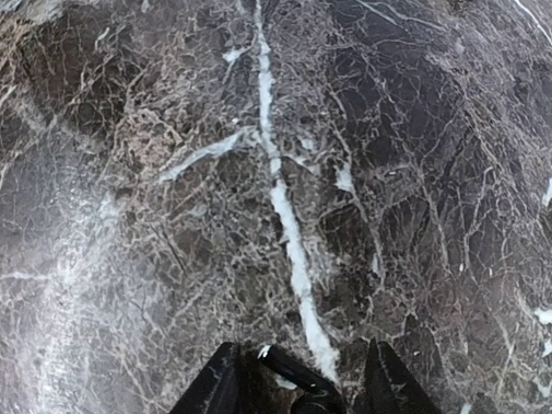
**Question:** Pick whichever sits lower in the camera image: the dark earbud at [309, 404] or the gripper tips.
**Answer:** the dark earbud at [309, 404]

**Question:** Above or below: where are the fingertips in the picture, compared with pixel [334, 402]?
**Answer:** above

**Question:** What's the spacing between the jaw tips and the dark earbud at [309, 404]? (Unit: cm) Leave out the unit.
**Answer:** 1.6

